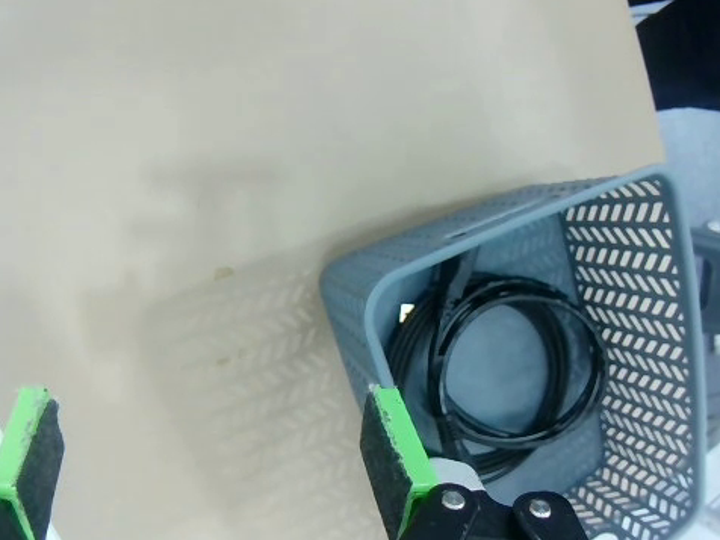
Q: Which is farther out, the spot at <619, 12> or the spot at <690, 519>?
A: The spot at <619, 12>.
Q: The basket @ <646, 328> — depth, in cm?
A: About 37.5 cm.
Q: Estimate how far from the lens the spot at <29, 105> is. Use cm.
A: About 29.8 cm.
